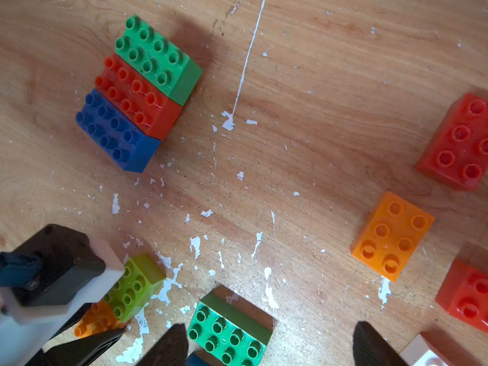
How long would the dark green brick at pixel (223, 330) be if I held it up to a ruler? A rough figure will do. Answer in a sentence.
The longest measurement of the dark green brick at pixel (223, 330) is around 6 centimeters.

the small blue lego brick at pixel (129, 146) how wide
A rough figure will do. Answer in a sentence.
In reality, the small blue lego brick at pixel (129, 146) is 3 centimeters wide.

Estimate how far from the lens the small blue lego brick at pixel (129, 146) is. A rough figure will do. Answer in a sentence.
The small blue lego brick at pixel (129, 146) sits 18 centimeters from the camera.

